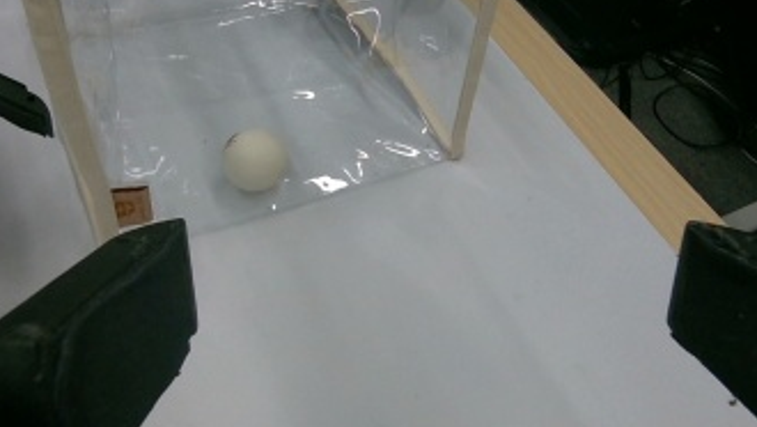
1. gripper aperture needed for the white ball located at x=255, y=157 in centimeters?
3.9 cm
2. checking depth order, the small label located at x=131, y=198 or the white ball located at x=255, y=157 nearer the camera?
the small label
